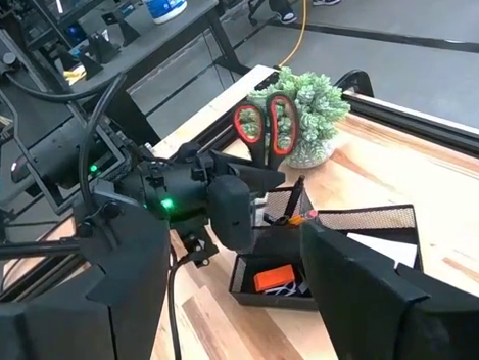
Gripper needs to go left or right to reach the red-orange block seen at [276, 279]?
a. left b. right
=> b
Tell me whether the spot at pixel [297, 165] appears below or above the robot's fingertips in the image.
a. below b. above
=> b
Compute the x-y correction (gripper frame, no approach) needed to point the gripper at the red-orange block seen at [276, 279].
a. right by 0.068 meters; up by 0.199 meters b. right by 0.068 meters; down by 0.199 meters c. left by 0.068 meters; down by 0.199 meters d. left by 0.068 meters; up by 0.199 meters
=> b
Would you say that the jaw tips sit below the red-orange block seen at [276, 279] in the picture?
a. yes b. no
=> b
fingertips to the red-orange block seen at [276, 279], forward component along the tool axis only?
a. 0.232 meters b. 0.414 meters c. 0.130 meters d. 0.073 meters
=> a
